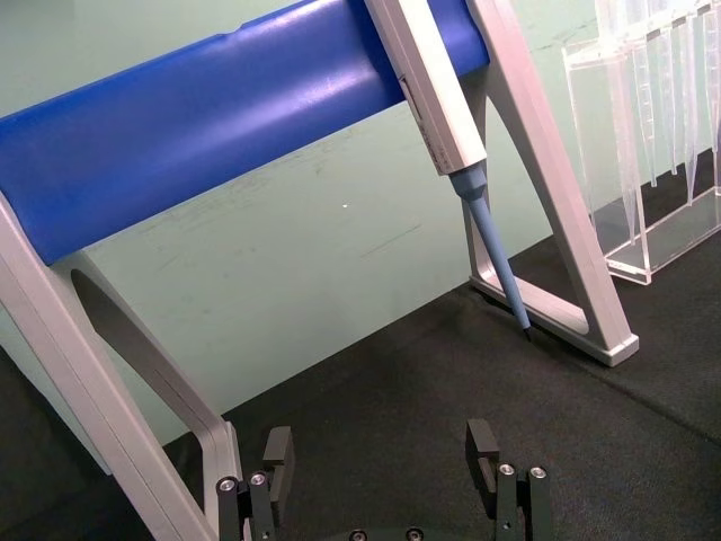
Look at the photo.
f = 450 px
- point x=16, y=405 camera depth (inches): 23.4
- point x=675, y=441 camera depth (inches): 9.3
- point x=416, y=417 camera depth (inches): 12.7
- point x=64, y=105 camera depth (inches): 8.4
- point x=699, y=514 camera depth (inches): 8.0
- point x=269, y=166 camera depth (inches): 25.7
